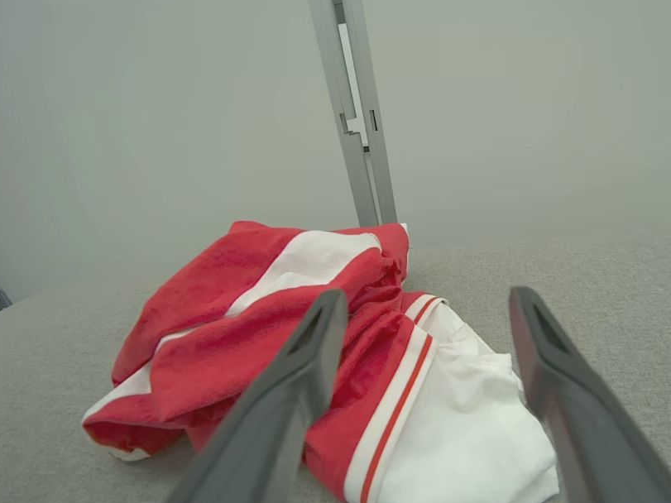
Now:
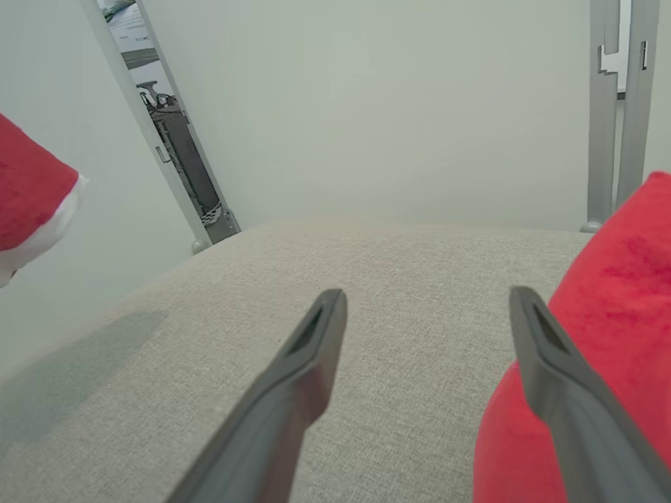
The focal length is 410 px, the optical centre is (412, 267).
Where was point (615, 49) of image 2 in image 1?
[353, 115]
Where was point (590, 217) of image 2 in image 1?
hidden
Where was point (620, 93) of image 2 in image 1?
[365, 147]
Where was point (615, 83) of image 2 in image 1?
[360, 139]
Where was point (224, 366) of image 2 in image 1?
[2, 414]
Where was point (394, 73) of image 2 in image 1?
[172, 136]
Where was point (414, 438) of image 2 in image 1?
hidden
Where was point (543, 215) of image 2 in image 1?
hidden
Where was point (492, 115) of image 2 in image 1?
[269, 169]
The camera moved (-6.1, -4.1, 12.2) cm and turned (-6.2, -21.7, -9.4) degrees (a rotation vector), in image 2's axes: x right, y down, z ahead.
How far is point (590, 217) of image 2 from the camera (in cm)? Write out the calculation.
Match in image 1: hidden, so can't triangulate
Depth ≈ 66.8 cm
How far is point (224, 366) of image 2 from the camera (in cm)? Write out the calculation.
Match in image 1: (2, 414)
Lens distortion: too large to triangulate
Depth ≈ 30.8 cm
